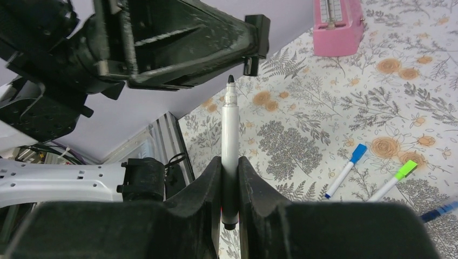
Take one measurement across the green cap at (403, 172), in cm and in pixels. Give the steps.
Actual span ≈ 3.4 cm
Endpoints: (397, 178), (414, 162)
Span in the image = √((414 − 397)² + (178 − 162)²) = 23 px
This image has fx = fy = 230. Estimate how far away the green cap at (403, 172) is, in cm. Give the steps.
Distance from the camera = focal length × actual span / span in the image = 230 × 3.4 / 23 = 34.0 cm
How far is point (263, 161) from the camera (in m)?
0.469
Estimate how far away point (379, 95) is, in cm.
43.0
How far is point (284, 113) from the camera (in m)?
0.510
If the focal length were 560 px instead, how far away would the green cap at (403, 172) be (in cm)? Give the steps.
Distance from the camera = focal length × actual span / span in the image = 560 × 3.4 / 23 = 82.8 cm
